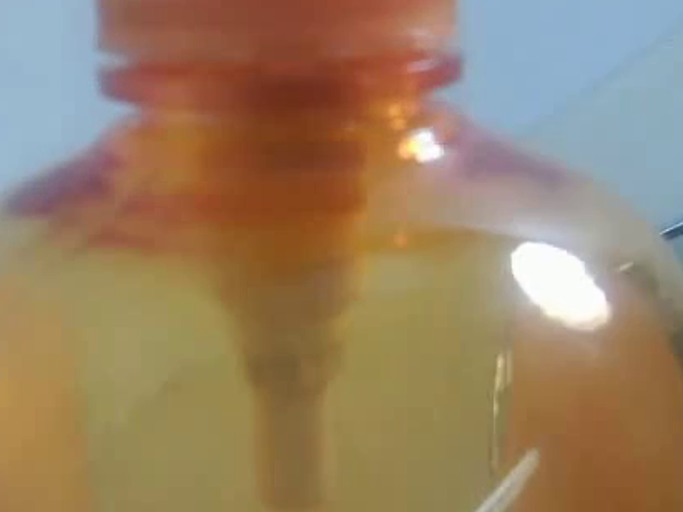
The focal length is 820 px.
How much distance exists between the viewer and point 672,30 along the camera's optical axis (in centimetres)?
67.4

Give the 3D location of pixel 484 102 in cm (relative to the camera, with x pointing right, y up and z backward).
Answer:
(10.1, 10.9, -59.1)

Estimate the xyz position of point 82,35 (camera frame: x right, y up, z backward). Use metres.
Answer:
(-0.139, 0.118, -0.434)

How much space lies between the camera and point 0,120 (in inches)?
16.65

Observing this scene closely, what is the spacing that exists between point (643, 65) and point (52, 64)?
459 mm

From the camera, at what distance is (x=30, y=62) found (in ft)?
1.391

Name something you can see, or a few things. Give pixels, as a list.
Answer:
- bottle [301, 451]

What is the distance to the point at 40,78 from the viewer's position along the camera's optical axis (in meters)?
0.429

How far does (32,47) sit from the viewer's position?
1.388ft

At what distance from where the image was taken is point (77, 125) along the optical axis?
1.457ft

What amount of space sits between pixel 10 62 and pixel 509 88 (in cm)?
34.4

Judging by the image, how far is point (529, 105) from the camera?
61.4 centimetres

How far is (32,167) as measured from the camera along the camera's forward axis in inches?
17.21
